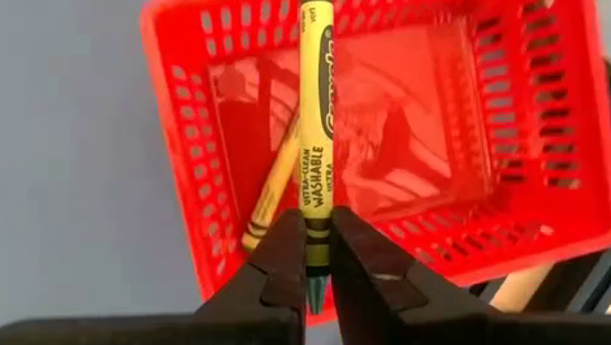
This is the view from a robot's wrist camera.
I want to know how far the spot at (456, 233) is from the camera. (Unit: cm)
I'd say 18.9 centimetres.
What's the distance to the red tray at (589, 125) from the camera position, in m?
Approximately 0.164 metres.
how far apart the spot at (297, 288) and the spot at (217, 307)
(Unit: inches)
Roughly 0.5 inches.
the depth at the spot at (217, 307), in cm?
Around 6.0 centimetres.
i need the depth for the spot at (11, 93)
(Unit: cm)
Looks like 16.8 centimetres.
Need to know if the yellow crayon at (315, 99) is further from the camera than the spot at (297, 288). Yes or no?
yes
